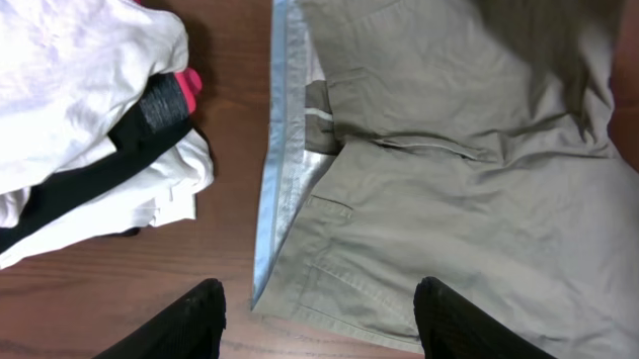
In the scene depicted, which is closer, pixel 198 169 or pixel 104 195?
pixel 104 195

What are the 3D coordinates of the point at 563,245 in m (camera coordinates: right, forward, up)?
(0.296, 0.392, -0.080)

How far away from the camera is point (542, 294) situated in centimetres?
37.9

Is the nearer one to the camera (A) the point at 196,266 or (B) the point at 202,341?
(B) the point at 202,341

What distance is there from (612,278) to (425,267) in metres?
0.239

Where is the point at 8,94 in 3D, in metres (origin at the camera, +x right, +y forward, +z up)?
(-0.200, 0.211, 0.055)

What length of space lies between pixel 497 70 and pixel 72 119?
45.5cm

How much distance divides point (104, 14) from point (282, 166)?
0.200m

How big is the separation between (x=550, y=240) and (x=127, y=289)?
0.477m

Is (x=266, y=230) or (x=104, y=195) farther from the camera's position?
(x=266, y=230)

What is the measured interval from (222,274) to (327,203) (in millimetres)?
133

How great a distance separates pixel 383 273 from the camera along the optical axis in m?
0.361

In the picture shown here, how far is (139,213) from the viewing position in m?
0.304

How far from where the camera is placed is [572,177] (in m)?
0.408

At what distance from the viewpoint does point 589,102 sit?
1.343ft

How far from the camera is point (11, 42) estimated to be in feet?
0.728

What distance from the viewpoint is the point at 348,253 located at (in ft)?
1.181

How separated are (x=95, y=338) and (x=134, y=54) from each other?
27.0 centimetres

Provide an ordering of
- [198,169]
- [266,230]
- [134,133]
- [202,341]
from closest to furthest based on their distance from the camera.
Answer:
[202,341] → [134,133] → [198,169] → [266,230]

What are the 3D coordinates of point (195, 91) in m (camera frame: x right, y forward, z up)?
(-0.116, 0.309, 0.083)

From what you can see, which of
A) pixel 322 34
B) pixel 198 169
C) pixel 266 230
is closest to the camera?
pixel 198 169

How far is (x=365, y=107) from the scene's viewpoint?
15.31 inches

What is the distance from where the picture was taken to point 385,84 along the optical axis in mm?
397
